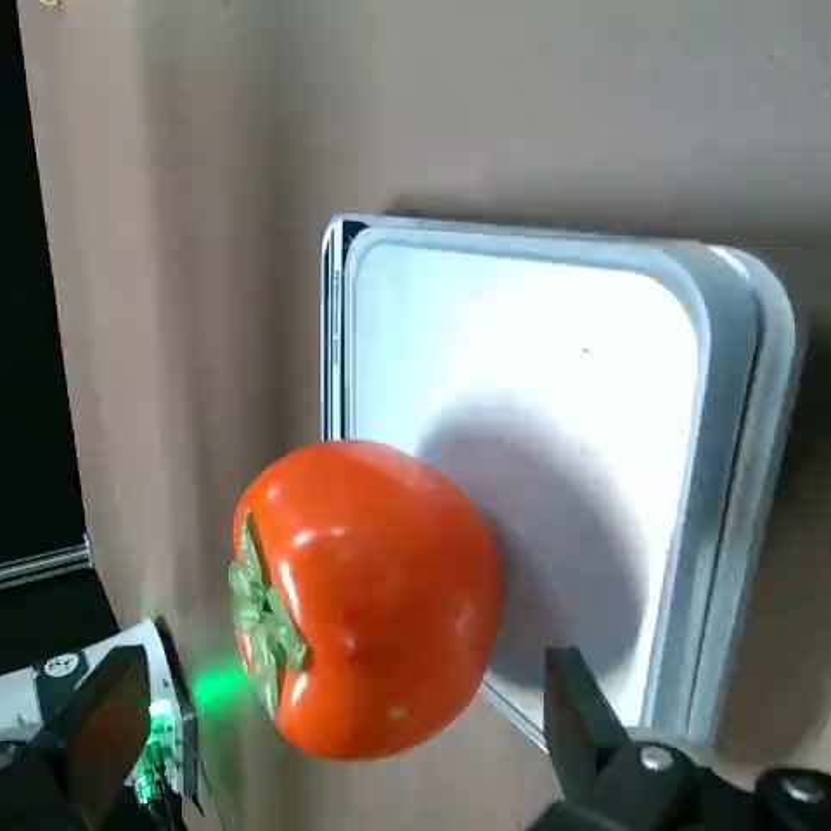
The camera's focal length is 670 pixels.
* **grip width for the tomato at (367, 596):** 8cm
